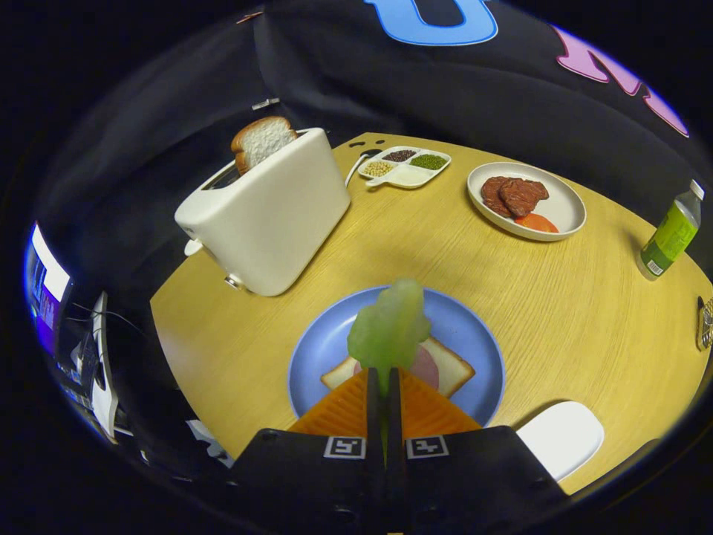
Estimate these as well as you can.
From the viewpoint of this photo, point (487, 171) is 36 cm away.
Measured point to point, point (487, 171) and point (539, 232) are 19 cm apart.
The real-world distance between point (500, 365) and point (552, 283) is approximately 15 cm.
The direct distance between point (419, 225) and point (370, 144) works out to 40 cm.
